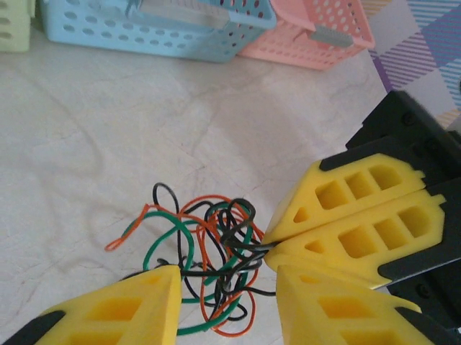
1. So, the pink basket at (318, 34) or the pale green basket at (16, 12), which would you say is closer to the gripper's fingertips?
The pale green basket
2. Which way must the pale green basket at (16, 12) move to reach the light blue basket at (91, 23), left or right?
Right
3. Which vertical direction in the image leads the gripper toward the light blue basket at (91, 23)?
Up
